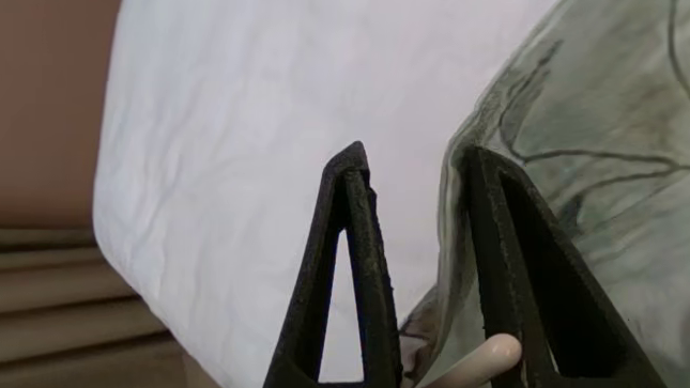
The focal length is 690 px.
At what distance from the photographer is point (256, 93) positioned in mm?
598

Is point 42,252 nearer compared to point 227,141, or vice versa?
point 227,141

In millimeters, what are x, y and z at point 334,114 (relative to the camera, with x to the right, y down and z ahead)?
(-8, -60, 521)

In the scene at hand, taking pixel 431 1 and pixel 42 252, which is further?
pixel 42 252

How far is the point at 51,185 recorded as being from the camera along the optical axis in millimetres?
1353

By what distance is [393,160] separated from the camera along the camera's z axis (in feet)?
1.550

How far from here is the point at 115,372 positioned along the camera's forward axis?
1.382 m

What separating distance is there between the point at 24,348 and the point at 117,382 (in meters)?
0.201

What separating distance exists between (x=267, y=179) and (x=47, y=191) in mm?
921

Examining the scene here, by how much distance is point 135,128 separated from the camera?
2.525ft

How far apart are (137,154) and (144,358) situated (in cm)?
77.5

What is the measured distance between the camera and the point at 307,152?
54.3 centimetres

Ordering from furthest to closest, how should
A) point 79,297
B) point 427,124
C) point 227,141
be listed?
point 79,297 > point 227,141 > point 427,124

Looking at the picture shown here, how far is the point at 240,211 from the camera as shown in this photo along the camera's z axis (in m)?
0.613

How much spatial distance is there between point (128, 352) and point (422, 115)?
111.7cm

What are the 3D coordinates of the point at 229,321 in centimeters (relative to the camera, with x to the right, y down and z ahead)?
(-10.2, 11.3, 61.9)

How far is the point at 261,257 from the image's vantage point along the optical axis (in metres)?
0.589

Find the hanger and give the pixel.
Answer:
(473, 369)
